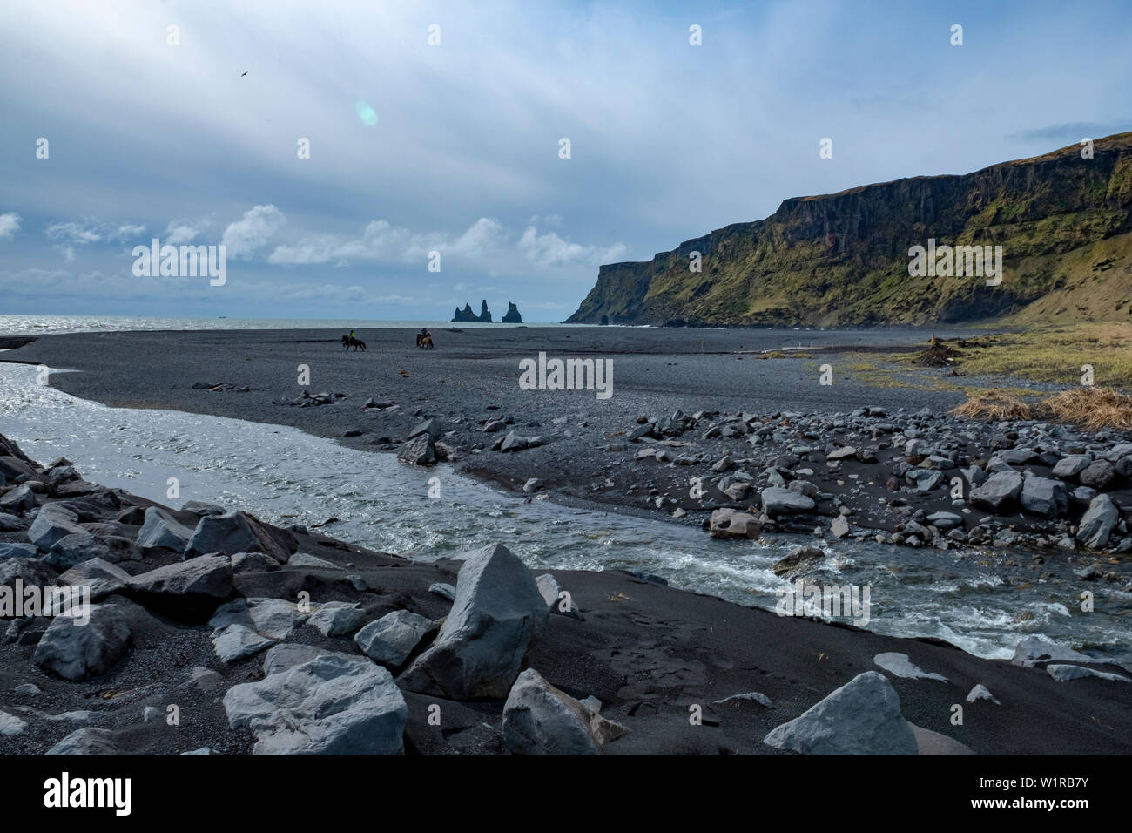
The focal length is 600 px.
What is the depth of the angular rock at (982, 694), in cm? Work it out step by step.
Edge pixels: (966, 699), (999, 701)
Real size ≈ 23.9 cm
Apparent size = √((999 − 966)² + (701 − 699)²) = 33 px
Depth = focal length × real size ÷ apparent size = 600 × 23.9 ÷ 33 = 434.5 cm
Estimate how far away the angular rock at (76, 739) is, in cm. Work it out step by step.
Edge pixels: (46, 752), (116, 750)
Real size ≈ 33.0 cm
Apparent size = √((116 − 46)² + (752 − 750)²) = 70 px
Depth = focal length × real size ÷ apparent size = 600 × 33.0 ÷ 70 = 282.9 cm
